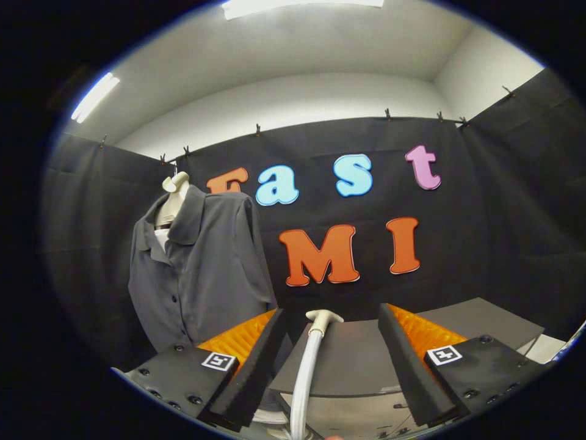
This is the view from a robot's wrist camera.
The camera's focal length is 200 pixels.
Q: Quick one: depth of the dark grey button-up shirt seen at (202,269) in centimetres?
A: 35.6
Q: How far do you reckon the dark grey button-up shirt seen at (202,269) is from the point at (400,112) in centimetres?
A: 200.9
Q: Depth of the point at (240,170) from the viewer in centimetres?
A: 124.0
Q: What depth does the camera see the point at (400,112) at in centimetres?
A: 141.3
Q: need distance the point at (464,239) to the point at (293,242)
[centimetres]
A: 99.9
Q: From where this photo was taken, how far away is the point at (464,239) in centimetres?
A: 83.0
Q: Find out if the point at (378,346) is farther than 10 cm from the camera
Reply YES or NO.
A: YES
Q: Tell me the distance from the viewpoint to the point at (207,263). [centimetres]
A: 35.6
